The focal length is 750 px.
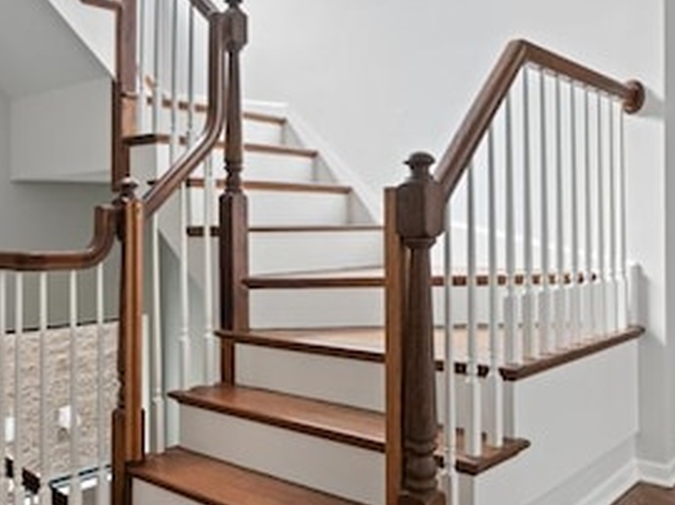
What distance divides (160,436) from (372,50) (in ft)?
7.02

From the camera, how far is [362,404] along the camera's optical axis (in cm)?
236

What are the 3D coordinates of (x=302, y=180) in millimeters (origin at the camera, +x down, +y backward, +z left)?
(-382, -3946, 189)

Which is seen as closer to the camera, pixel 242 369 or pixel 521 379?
pixel 521 379

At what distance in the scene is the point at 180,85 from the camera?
159 inches

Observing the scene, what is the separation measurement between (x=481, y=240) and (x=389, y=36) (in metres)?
1.08

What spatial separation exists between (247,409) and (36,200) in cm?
256

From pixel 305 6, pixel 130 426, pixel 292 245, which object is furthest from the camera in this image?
pixel 305 6

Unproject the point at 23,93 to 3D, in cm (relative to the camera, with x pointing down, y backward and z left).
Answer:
(-86, -399, 170)

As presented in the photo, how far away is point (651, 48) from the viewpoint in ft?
9.13

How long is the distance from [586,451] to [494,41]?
5.73ft

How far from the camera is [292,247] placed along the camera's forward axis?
125 inches

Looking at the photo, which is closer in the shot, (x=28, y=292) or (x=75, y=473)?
(x=75, y=473)

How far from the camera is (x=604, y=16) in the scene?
2.91 metres

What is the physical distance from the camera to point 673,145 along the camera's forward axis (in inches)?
112

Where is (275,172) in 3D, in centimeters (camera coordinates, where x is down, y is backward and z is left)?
(-41, -381, 32)

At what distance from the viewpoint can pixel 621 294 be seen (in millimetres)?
2790

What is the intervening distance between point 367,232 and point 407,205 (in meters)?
1.88

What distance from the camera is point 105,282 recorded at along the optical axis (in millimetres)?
4675

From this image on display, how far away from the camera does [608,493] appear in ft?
8.63

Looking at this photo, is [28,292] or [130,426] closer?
[130,426]

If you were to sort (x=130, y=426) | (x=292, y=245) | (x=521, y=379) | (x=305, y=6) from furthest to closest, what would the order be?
(x=305, y=6)
(x=292, y=245)
(x=130, y=426)
(x=521, y=379)

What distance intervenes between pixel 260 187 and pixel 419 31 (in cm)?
106
